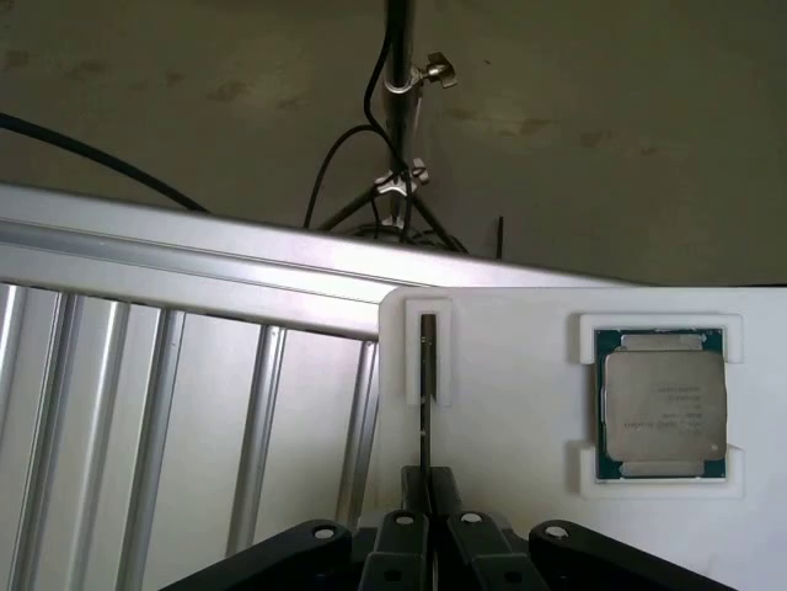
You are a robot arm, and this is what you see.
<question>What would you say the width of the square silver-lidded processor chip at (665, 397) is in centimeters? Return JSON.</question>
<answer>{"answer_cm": 4.2}</answer>
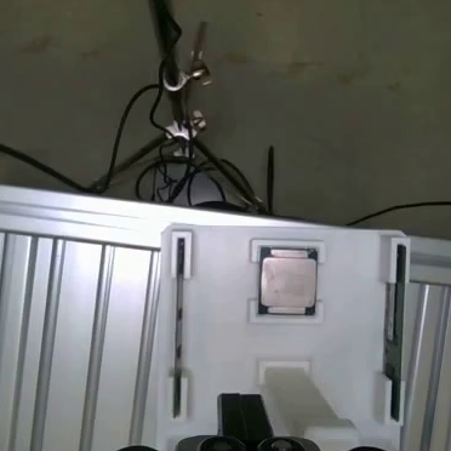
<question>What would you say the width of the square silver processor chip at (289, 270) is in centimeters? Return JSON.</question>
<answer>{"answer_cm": 4.3}</answer>
